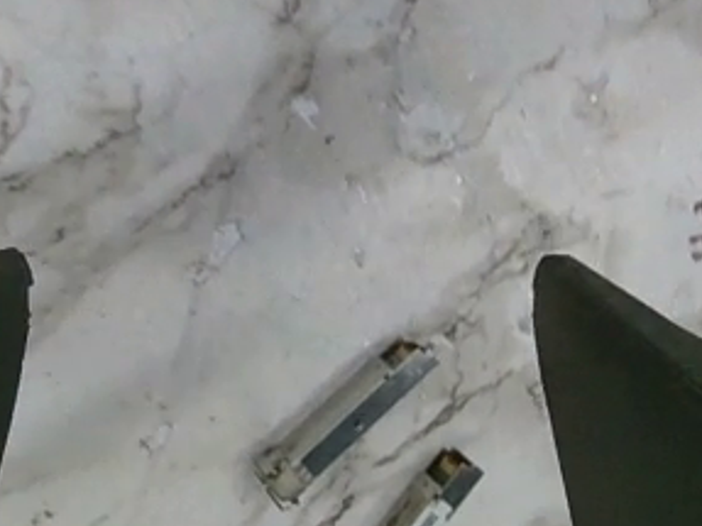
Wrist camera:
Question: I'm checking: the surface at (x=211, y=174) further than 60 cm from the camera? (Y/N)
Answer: N

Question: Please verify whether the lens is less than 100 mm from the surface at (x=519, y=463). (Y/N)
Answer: N

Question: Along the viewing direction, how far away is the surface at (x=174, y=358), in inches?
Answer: 10.1 in.

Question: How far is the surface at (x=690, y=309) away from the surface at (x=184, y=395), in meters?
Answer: ~0.158 m

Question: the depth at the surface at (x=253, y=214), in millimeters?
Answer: Around 257 mm.

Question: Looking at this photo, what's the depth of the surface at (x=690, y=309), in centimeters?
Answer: 30.3 cm.

